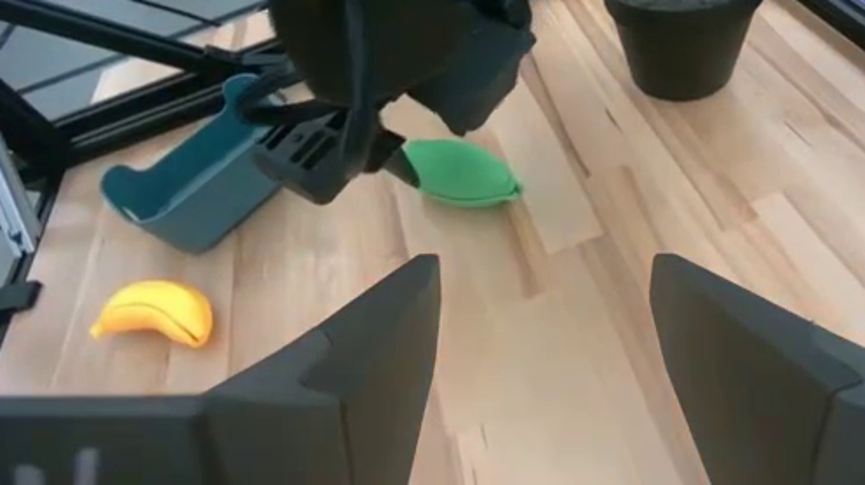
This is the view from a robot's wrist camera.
In the camera's view, would moving the gripper a little to the right bring it sideways nearer to the banana?
a: yes b: no
b
Is the banana closer to the image's right edge than to its left edge?
a: yes b: no
b
Would the dark pot located at <684, 42> be cut away before the middle if you cropped the photo bit by bit from its right side?
a: yes b: no
a
